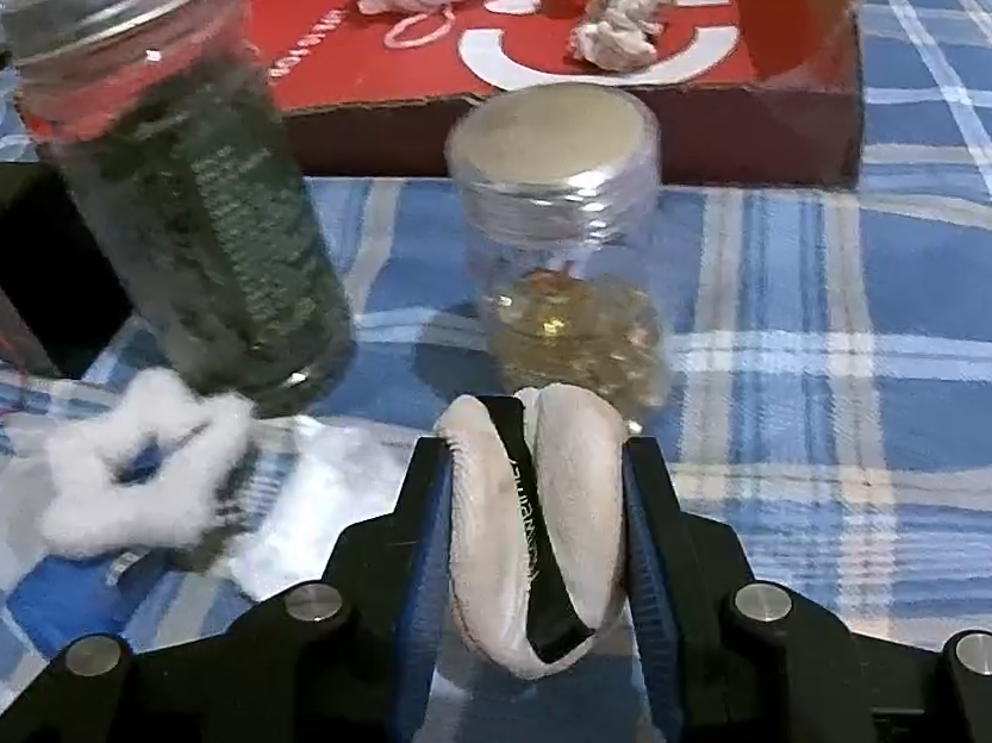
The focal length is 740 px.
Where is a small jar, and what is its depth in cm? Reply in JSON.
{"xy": [553, 167], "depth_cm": 13.0}
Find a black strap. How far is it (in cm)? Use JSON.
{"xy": [553, 629], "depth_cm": 9.9}
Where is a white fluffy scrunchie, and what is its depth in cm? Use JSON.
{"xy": [534, 543], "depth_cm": 10.7}
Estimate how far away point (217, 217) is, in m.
0.155
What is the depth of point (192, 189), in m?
0.150
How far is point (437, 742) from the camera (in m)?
0.123
